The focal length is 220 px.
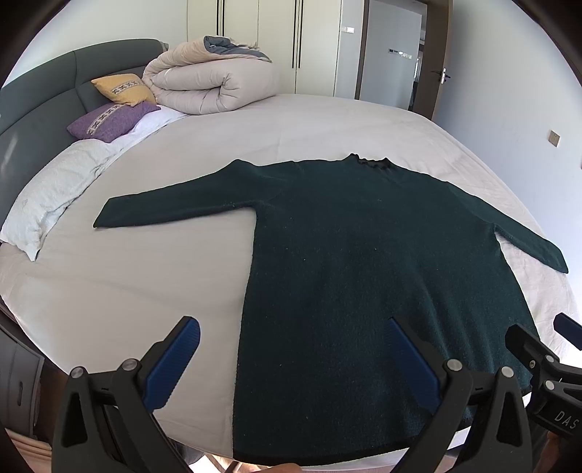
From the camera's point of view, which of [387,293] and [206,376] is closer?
[206,376]

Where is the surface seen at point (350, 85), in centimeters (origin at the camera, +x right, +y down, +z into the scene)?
(71.9, -198.7, 203.1)

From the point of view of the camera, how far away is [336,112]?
2.911 ft

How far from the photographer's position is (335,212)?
350 millimetres

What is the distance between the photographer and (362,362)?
0.20 meters

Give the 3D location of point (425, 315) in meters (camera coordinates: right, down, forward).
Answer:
(0.165, 0.078, 0.229)

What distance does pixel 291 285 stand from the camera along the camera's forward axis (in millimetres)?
258

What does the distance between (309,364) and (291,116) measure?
888 mm

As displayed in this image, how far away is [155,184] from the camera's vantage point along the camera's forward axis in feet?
1.45

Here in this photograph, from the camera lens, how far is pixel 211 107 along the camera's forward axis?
2.854 ft

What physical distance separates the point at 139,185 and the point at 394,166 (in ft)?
2.11

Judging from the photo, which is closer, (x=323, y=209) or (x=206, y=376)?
(x=206, y=376)

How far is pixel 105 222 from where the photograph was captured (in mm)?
345

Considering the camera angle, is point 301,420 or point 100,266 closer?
point 301,420

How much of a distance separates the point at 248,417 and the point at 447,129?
261.7cm

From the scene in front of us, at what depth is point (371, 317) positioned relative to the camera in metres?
0.23

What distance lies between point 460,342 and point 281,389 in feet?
0.71

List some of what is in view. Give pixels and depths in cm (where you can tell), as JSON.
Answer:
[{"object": "dark green long-sleeved sweater", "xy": [364, 262], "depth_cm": 28.4}, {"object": "white pillow", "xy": [54, 196]}, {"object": "rolled beige duvet", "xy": [214, 83], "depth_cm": 78.9}]
